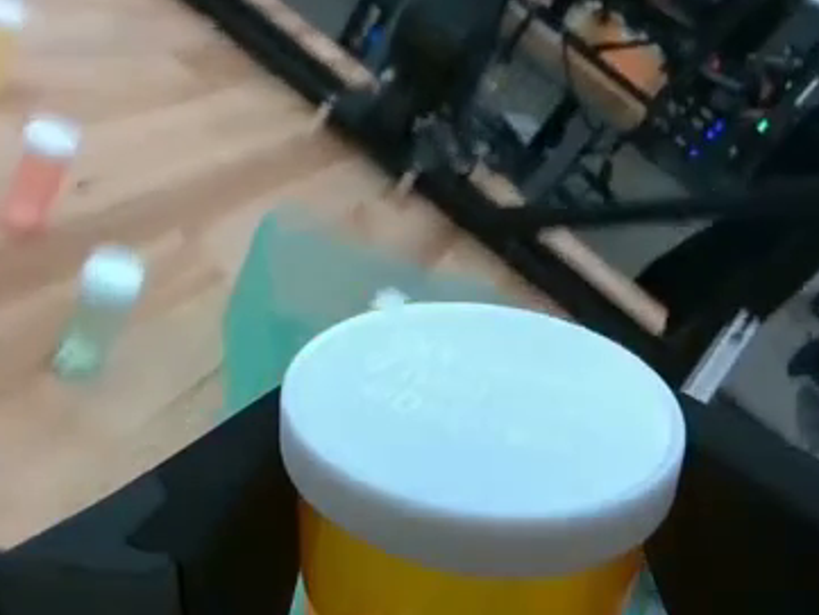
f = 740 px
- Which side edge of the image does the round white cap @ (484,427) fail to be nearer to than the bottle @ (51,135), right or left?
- Left
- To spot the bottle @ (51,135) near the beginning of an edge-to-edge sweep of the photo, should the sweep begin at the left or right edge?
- Left
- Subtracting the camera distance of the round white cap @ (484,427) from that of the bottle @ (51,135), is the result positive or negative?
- Positive
